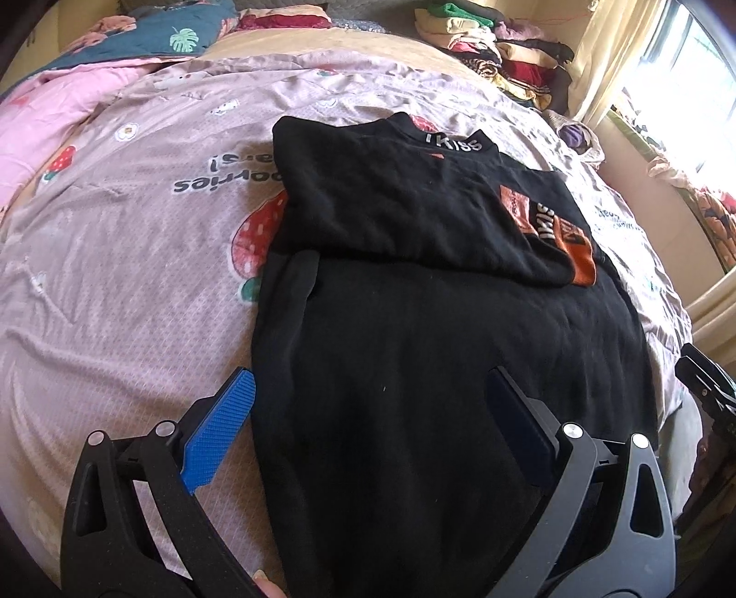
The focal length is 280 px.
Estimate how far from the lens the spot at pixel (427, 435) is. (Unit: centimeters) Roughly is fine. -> 14 centimeters
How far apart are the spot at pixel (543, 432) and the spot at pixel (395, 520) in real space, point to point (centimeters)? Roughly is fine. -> 10 centimeters
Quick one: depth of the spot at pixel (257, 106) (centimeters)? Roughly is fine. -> 29 centimeters
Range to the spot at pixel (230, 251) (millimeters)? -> 182 millimeters
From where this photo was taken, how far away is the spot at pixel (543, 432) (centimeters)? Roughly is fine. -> 6 centimeters
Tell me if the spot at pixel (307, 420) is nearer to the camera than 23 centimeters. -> yes
